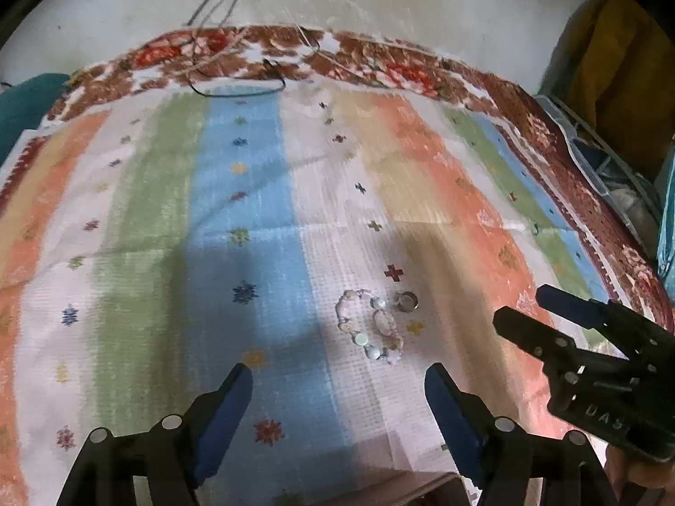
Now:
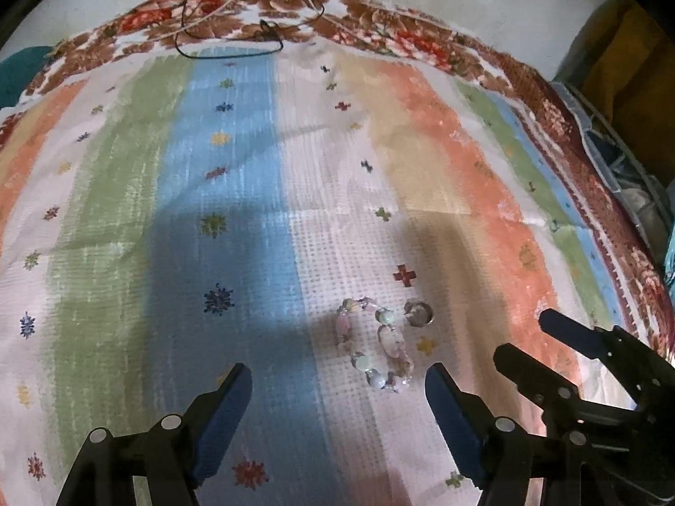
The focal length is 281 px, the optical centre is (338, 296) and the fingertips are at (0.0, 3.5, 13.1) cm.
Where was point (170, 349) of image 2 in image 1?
[202, 331]
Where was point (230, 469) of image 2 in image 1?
[251, 427]
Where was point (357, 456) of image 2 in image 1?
[359, 416]
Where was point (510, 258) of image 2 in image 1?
[490, 258]
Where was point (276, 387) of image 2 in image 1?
[291, 359]
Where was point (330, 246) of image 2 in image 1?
[332, 251]
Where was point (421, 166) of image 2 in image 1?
[407, 185]
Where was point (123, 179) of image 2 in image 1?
[157, 200]
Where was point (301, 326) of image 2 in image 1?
[311, 311]
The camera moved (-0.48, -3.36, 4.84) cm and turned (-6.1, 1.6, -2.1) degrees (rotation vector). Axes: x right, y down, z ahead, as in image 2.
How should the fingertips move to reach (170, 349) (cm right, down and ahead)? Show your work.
In image 1: (202, 331)
Lens distortion: too large to triangulate
Depth by eye ≈ 15.8 cm
Right of the camera ≈ -11.1 cm
Down from the camera ≈ 3.4 cm
Offset = (right, down, depth) − fingertips = (-11.1, 3.4, 15.8) − (0.0, 3.5, 13.1) = (-11.1, -0.1, 2.7) cm
Would closing now pinch that exact spot? no
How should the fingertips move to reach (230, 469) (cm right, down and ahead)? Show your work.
In image 1: (251, 427)
Lens distortion: too large to triangulate
Depth by eye ≈ 14.1 cm
Right of the camera ≈ -6.7 cm
Down from the camera ≈ 10.8 cm
Offset = (right, down, depth) − fingertips = (-6.7, 10.8, 14.1) − (0.0, 3.5, 13.1) = (-6.7, 7.3, 1.0) cm
Would closing now pinch that exact spot? no
